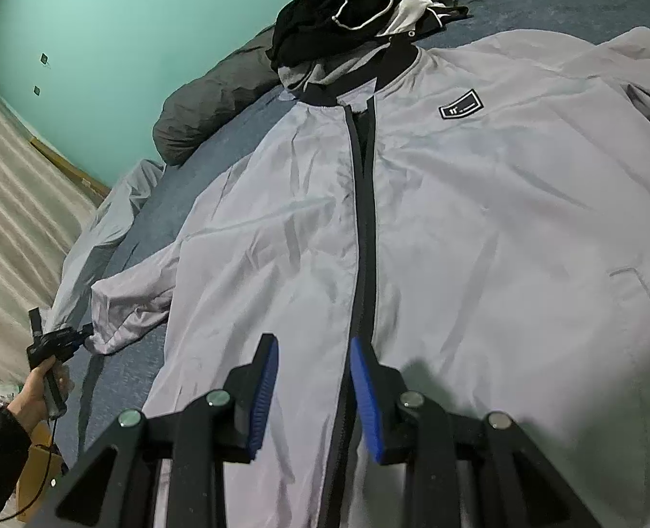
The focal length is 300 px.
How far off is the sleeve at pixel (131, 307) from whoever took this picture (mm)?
379

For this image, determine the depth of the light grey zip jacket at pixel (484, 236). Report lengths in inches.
6.0

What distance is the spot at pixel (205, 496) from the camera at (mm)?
44

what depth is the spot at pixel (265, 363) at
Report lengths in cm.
10.1

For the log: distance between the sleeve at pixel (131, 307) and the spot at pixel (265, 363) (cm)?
38.9

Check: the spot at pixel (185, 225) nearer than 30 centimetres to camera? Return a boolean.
false

